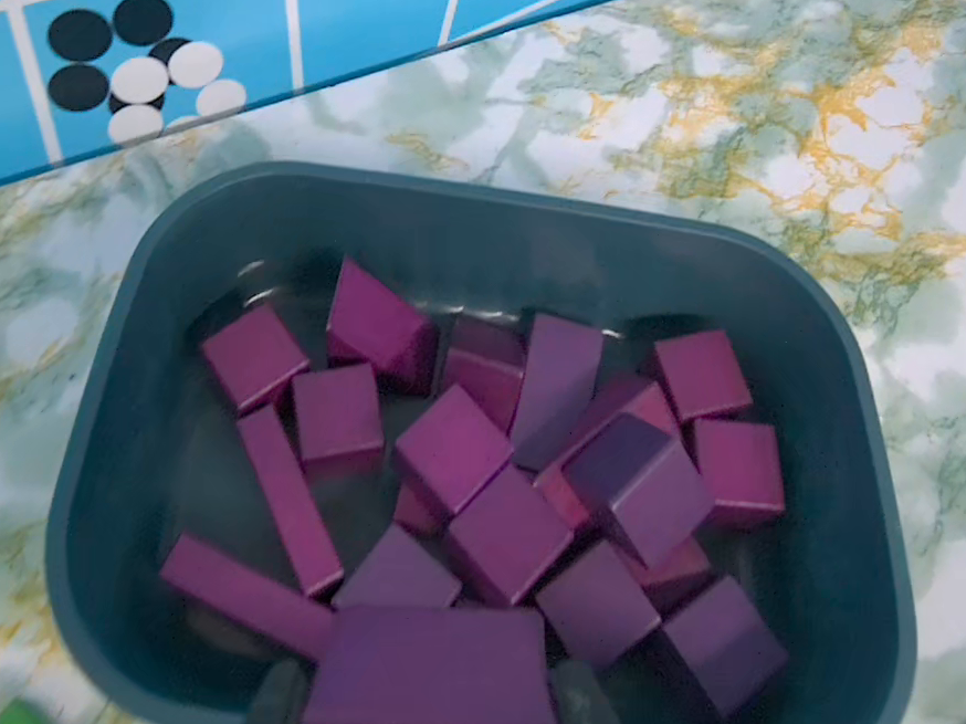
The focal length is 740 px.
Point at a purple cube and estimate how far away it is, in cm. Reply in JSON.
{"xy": [596, 607], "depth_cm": 24.2}
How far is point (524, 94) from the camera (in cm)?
37.8
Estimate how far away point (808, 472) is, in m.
0.259
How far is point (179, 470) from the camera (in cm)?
26.7
